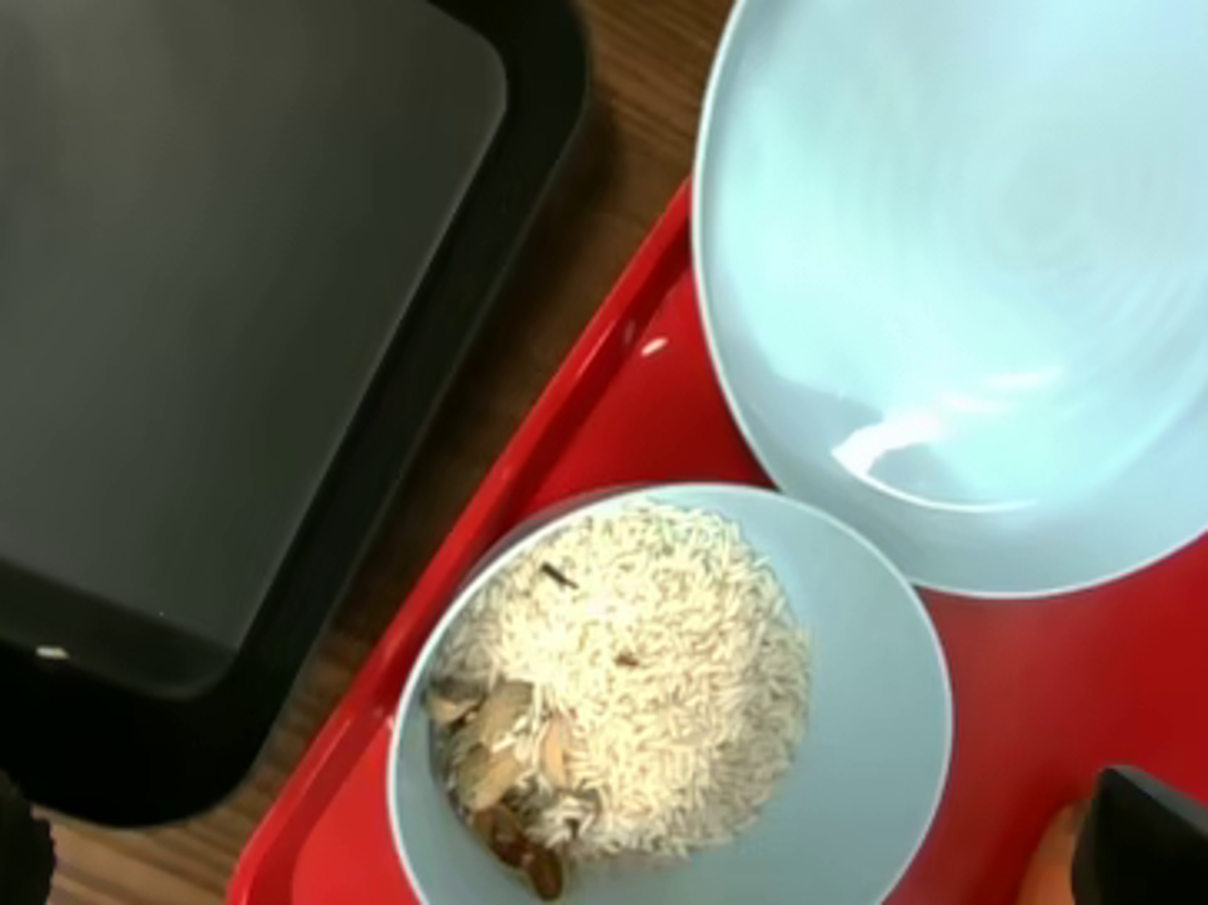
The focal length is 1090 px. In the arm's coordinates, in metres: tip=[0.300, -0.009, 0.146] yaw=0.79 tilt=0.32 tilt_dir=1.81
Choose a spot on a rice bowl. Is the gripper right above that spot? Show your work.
Rice bowl: at (856, 833)
Spot straight below the gripper: (436, 464)
Error right in the picture ~ 0.094 m
Error up in the picture ~ -0.083 m
Picture right, in the arm's axes = (cos(yaw), sin(yaw)) = (cos(0.79), sin(0.79)) = (0.704, 0.710)
Picture up, in the arm's axes = (-sin(yaw), cos(yaw)) = (-0.710, 0.704)
Move = error right * picture right + error up * picture up = 0.094 * (0.704, 0.710) + (-0.083) * (-0.710, 0.704) = (0.125, 0.008) m
Goal = tip + move = (0.300, -0.009) + (0.125, 0.008) = (0.425, -0.001) m
Length of the move = sqrt(0.125**2 + 0.008**2) = 0.125 m
Lined up (within 0.02 m)? 0.125 >= 0.02, so no
